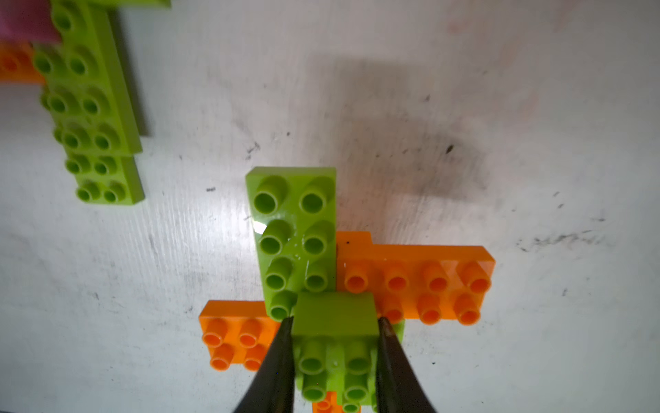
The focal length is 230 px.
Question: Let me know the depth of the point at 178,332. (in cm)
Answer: 20

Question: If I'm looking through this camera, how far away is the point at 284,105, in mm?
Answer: 134

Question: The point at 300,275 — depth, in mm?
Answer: 97

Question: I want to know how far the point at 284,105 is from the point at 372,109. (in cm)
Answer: 5

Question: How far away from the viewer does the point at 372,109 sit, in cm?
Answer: 13

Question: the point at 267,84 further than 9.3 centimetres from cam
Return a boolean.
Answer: true

